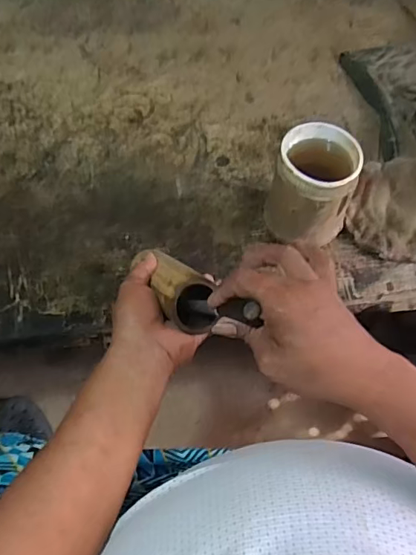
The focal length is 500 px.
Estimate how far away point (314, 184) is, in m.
0.571
